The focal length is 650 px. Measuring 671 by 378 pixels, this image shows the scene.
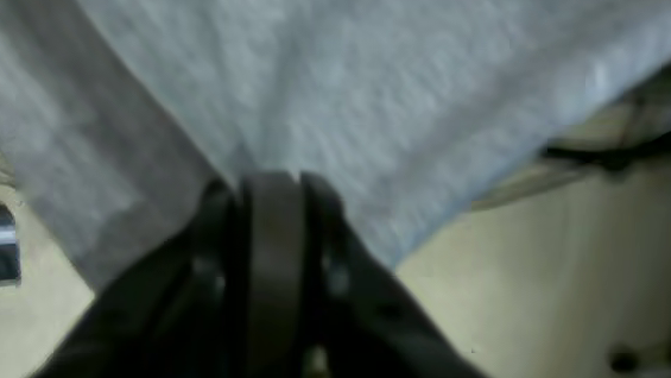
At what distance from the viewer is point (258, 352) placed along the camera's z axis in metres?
0.097

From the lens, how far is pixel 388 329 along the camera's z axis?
0.083 meters

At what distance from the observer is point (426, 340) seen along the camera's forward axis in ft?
0.268

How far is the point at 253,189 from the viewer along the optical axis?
0.351 feet

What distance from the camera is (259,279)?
9.6 cm

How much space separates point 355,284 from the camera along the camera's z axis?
9.4 cm
